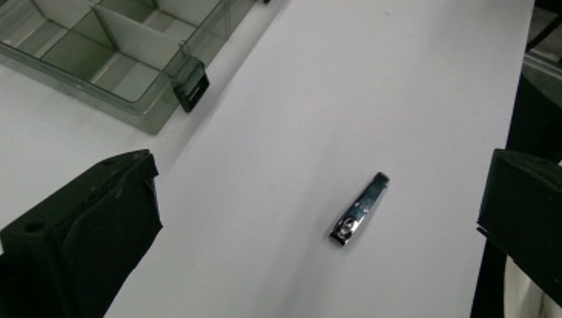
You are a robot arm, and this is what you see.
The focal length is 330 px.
[request] I'm wondering how far the point at x=323, y=168 is from the clipper at x=360, y=209. No need to be exact.
[reply] Roughly 4cm in a straight line.
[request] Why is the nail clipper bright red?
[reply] It is silver, not red.
[request] In this picture, how far from the camera is the clipper at x=360, y=209? No need to be exact.
[reply] Its depth is about 20cm.
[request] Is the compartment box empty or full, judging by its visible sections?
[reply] It appears empty.
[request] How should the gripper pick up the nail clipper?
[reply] Close the jaws gently across its narrow sides near the middle, then lift it straight up.
[request] I need to know which of the point at x=295, y=88 and the point at x=185, y=238 is farther from the camera.
[reply] I'd go with the point at x=295, y=88.
[request] At what distance from the camera does the point at x=251, y=92 appear? No need to be exact.
[reply] That's 24cm.
